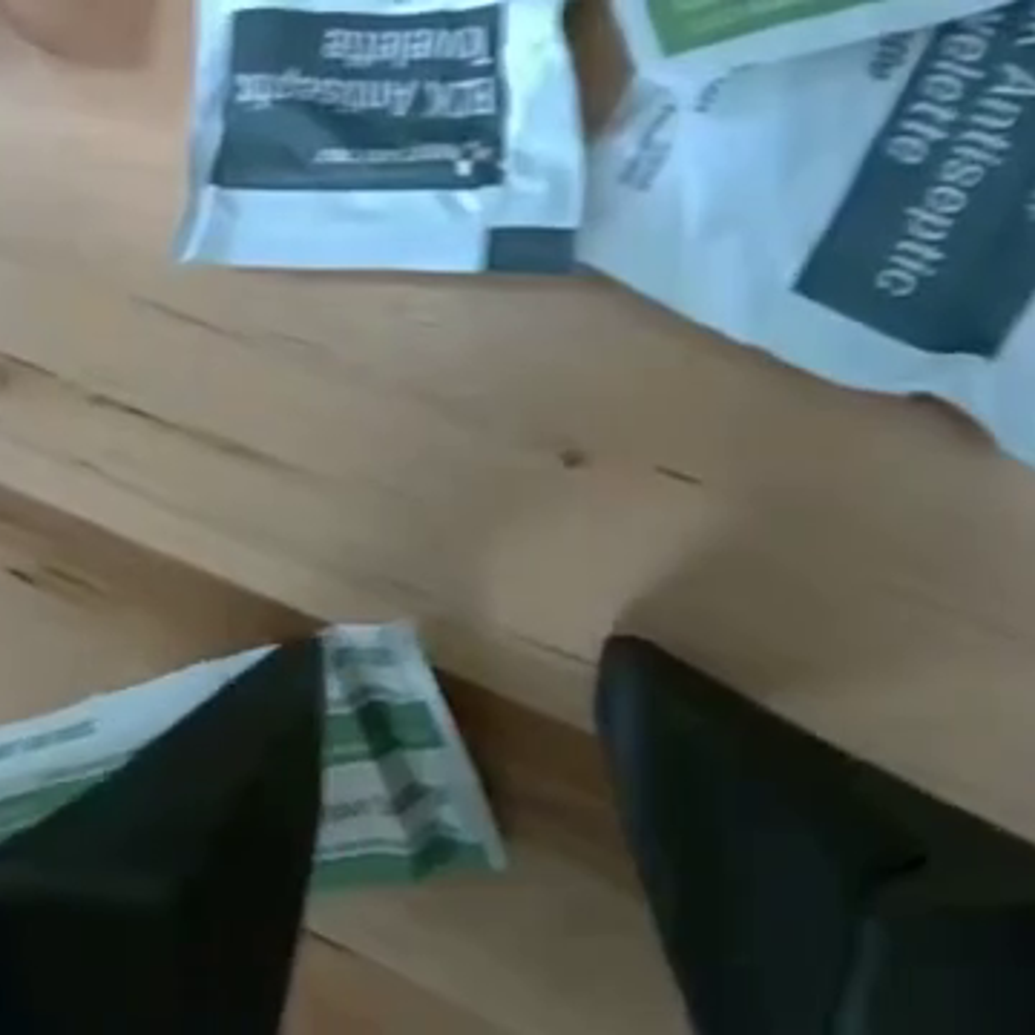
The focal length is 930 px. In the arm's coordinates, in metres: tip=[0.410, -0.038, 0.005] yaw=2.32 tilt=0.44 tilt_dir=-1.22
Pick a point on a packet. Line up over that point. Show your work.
Packet: pixel (941, 205)
Going straight down, the gripper lands at: (494, 687)
Error right in the picture ≈ 0.042 m
Error up in the picture ≈ 0.051 m
Picture right, in the arm's axes = (cos(yaw), sin(yaw)) = (cos(2.32), sin(2.32)) = (-0.681, 0.732)
Picture up, in the arm's axes = (-sin(yaw), cos(yaw)) = (-0.732, -0.681)
Move = error right · picture right + error up · picture up = 0.042 · (-0.681, 0.732) + 0.051 · (-0.732, -0.681) = (-0.066, -0.004) m
Target = tip + move = (0.410, -0.038) + (-0.066, -0.004) = (0.344, -0.042) m
Length of the move = √((-0.066)² + (-0.004)²) = 0.066 m
Lined up to begin with (within 0.02 m)? 0.066 ≥ 0.02, so no
